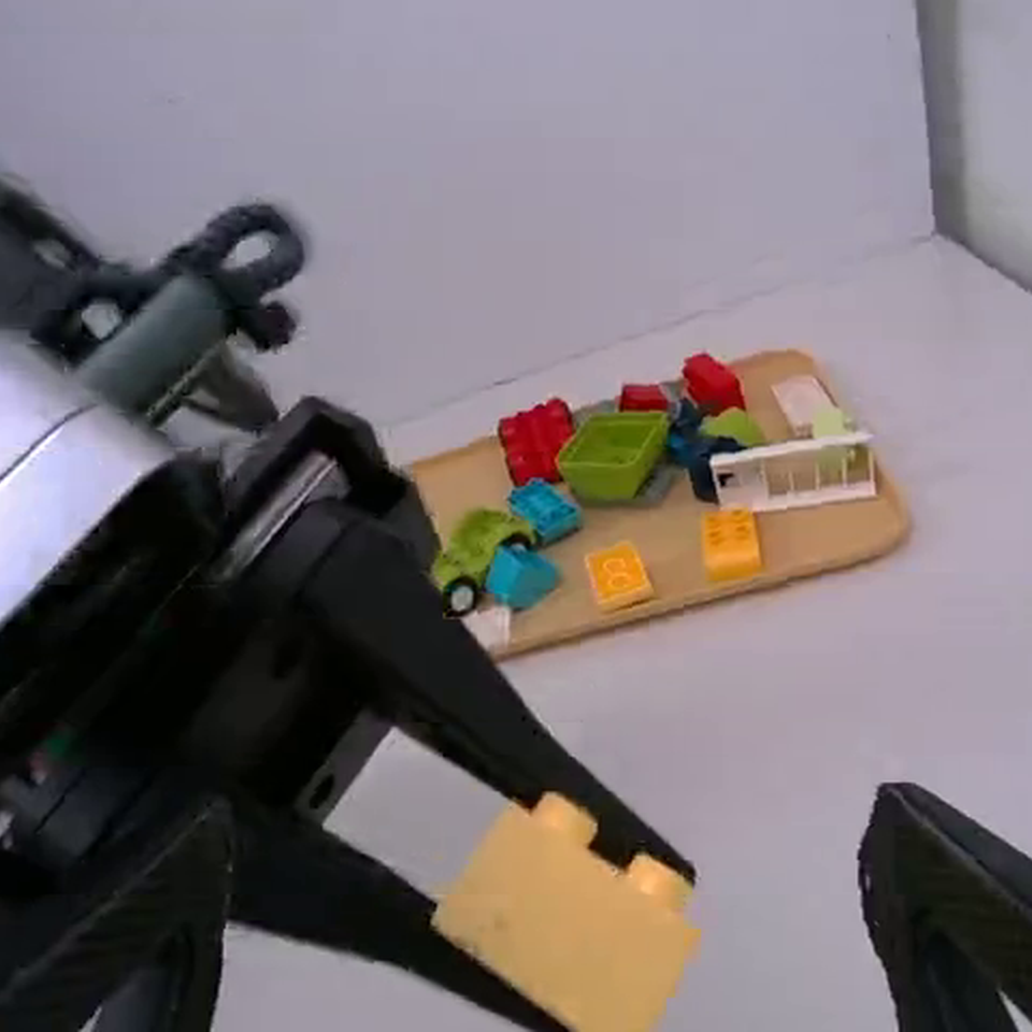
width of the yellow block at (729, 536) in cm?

3 centimeters

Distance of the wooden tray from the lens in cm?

51 centimeters

